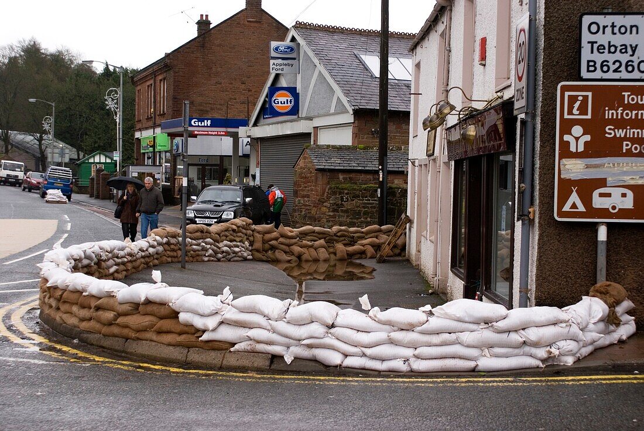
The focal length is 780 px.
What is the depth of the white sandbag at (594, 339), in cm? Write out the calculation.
Opposite edges: (583, 335), (604, 335)
Actual size ≈ 19.7 cm
Size in pixels = 604 - 583 = 21 px
Distance = focal length · actual size / size in pixels = 780 · 19.7 / 21 = 731.7 cm
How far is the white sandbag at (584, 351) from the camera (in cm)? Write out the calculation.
Opposite edges: (576, 357), (594, 345)
Actual size ≈ 20.0 cm
Size in pixels = √((594 - 576)² + (357 - 345)²) = 22 px
Distance = focal length · actual size / size in pixels = 780 · 20.0 / 22 = 709.1 cm
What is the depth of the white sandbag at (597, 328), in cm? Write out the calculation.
Opposite edges: (582, 330), (615, 328)
Actual size ≈ 32.0 cm
Size in pixels = √((615 - 582)² + (330 - 328)²) = 33 px
Distance = focal length · actual size / size in pixels = 780 · 32.0 / 33 = 756.4 cm
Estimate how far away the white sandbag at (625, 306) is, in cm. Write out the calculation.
Opposite edges: (616, 313), (633, 303)
Actual size ≈ 19.6 cm
Size in pixels = √((633 - 616)² + (313 - 303)²) = 20 px
Distance = focal length · actual size / size in pixels = 780 · 19.6 / 20 = 764.4 cm
